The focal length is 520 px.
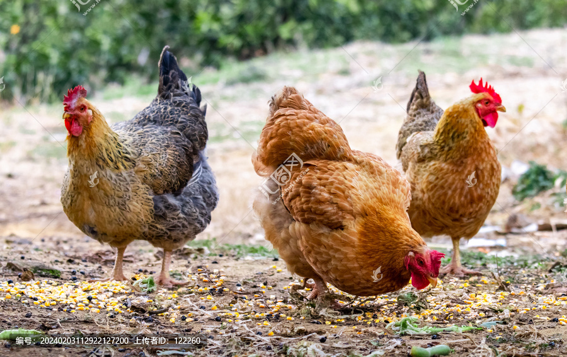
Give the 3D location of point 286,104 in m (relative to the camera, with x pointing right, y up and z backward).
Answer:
(0.03, 0.64, -4.48)

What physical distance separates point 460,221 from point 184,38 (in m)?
13.2

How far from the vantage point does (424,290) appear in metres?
4.48

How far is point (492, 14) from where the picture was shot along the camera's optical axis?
79.0ft

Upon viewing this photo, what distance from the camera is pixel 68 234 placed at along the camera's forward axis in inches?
278

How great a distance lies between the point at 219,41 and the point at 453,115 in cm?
1254

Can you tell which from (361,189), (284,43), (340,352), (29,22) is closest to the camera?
(340,352)

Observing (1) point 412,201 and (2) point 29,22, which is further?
(2) point 29,22

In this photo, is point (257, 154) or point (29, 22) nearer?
point (257, 154)

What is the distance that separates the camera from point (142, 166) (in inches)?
183

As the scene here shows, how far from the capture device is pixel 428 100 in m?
5.98

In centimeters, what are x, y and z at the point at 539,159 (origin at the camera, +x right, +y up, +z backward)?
(474, 34, -960)

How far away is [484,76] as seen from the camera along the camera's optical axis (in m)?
12.9

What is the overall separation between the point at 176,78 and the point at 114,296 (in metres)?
2.49

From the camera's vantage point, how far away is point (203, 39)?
16.3 meters

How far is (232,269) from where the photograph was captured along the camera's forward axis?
5230mm

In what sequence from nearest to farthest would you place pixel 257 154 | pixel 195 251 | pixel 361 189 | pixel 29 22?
pixel 361 189
pixel 257 154
pixel 195 251
pixel 29 22

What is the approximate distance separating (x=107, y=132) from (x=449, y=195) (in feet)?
10.2

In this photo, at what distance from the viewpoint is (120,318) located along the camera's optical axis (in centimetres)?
374

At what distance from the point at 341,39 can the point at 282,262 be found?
13.8m

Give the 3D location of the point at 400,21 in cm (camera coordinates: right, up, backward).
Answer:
(442, 589, -1948)

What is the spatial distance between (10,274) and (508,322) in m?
4.10
